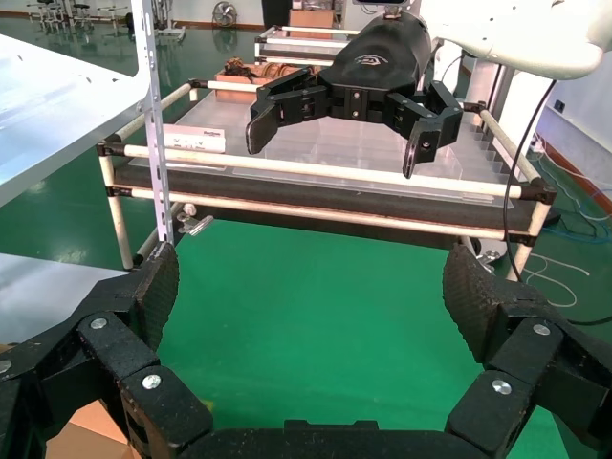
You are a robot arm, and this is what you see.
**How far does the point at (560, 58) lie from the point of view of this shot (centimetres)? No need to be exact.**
about 52 cm

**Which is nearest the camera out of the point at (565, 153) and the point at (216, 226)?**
the point at (216, 226)

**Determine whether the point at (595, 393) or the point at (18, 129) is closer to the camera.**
the point at (595, 393)

